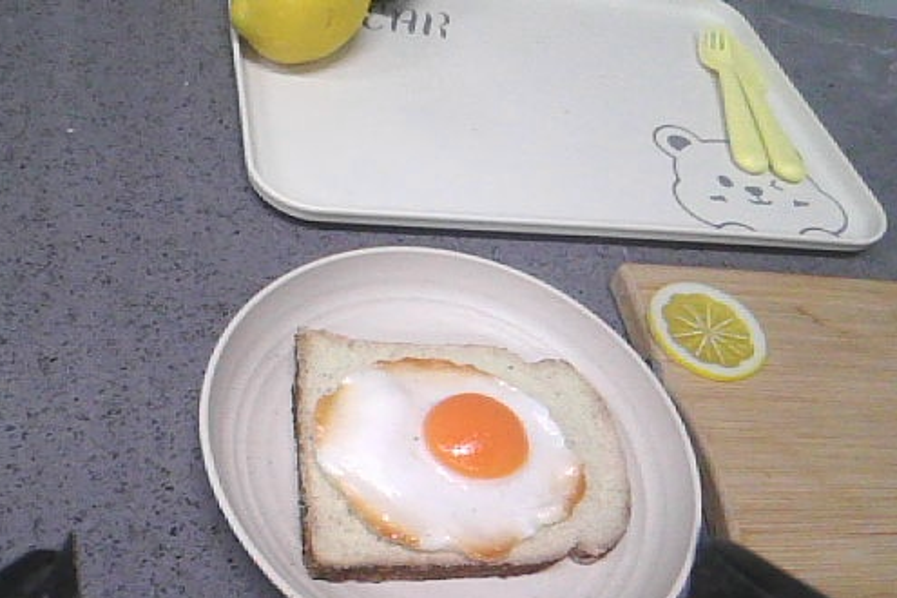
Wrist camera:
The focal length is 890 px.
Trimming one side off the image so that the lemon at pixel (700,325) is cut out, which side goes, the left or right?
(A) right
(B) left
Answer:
A
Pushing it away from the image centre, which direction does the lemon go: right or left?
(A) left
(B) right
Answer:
B
